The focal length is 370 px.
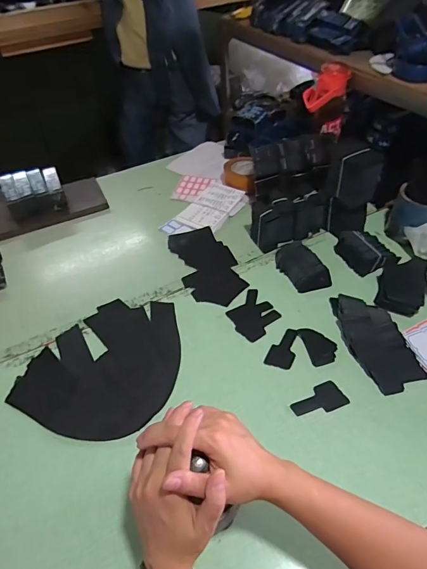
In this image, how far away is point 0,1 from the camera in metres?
1.198

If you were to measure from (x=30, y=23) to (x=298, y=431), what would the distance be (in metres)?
1.397

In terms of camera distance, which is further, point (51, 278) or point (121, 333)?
point (51, 278)

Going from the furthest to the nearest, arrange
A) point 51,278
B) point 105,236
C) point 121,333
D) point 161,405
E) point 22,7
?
point 22,7 → point 105,236 → point 51,278 → point 121,333 → point 161,405

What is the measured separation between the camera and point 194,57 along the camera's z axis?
1256 millimetres

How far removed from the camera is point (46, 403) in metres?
0.608

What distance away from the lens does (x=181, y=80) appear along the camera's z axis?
1.282 metres

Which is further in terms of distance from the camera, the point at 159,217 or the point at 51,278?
the point at 159,217

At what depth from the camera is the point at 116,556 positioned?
46.8 centimetres

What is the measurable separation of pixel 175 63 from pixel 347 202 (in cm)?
82.8

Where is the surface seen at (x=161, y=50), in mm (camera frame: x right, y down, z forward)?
(-167, -750, 1197)

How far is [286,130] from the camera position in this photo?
1097mm

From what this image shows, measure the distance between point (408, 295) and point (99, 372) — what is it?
0.608 meters

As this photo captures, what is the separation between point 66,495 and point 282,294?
488 mm

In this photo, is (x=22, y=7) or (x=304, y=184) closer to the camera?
(x=304, y=184)

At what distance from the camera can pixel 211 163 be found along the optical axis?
111.0cm

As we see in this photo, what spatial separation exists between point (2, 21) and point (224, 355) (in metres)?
1.243

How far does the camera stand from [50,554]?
0.472 m

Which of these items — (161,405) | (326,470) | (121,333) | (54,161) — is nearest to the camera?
(326,470)

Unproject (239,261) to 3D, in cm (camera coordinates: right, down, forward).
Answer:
(5.6, -5.1, 81.7)

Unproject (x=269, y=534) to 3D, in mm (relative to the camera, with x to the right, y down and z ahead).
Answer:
(71, 318, 475)

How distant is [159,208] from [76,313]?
0.362 m

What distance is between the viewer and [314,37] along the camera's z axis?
91.2 centimetres
